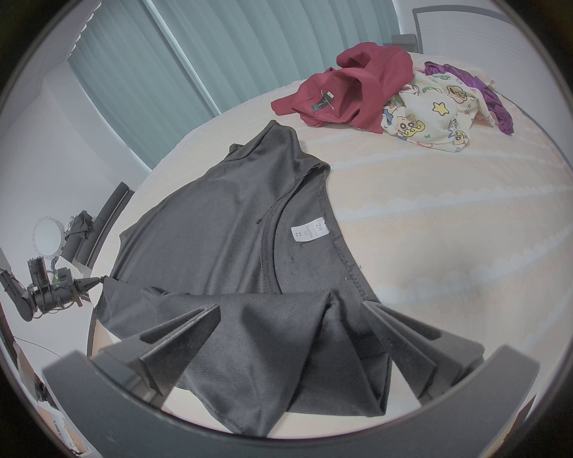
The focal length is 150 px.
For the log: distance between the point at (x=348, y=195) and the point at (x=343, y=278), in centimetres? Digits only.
8.7
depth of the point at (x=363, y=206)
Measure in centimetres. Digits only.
13.9
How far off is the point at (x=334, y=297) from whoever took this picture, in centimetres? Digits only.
10.3
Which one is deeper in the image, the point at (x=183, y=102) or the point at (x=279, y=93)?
point at (x=183, y=102)
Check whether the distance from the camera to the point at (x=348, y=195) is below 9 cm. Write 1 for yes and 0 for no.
0
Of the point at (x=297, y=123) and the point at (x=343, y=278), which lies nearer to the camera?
point at (x=343, y=278)
